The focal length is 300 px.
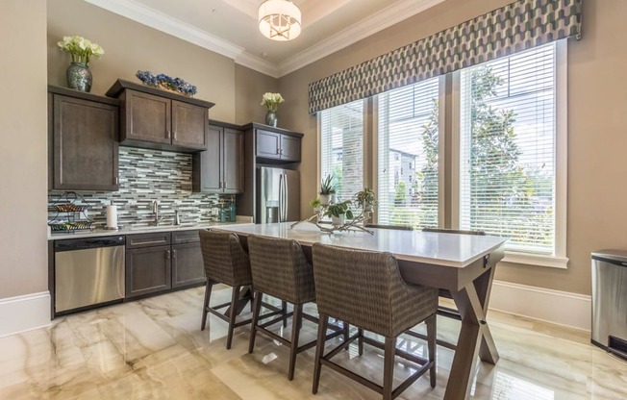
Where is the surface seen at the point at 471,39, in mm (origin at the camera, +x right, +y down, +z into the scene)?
(1645, -1665, 3107)

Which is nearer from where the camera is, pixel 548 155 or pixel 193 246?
pixel 548 155

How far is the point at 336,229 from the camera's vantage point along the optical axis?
2418 millimetres

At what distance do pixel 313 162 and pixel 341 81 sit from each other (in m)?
1.34

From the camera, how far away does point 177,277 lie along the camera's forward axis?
146 inches

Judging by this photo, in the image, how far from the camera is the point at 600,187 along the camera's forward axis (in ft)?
8.40

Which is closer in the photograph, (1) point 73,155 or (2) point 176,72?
(1) point 73,155

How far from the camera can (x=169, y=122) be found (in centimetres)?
367

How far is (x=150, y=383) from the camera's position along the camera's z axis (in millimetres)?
1887

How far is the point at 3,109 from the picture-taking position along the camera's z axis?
2604 mm

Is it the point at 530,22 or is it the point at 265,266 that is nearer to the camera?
the point at 265,266

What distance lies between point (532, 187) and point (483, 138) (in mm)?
683

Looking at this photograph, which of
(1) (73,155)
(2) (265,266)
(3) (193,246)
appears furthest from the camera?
(3) (193,246)

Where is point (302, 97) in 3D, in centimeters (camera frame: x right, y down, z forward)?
(-19, -174, 507)

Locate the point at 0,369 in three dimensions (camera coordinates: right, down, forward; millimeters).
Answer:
(-2136, 1158, 2039)

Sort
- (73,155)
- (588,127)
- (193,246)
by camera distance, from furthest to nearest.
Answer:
(193,246), (73,155), (588,127)

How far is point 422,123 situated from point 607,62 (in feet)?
5.37

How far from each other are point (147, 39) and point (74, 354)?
3.70m

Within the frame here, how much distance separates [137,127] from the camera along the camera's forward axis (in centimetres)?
340

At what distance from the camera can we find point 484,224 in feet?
10.6

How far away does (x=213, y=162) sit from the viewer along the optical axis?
427 centimetres

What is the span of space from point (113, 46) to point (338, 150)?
10.5 ft

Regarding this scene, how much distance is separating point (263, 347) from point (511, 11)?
3.76m
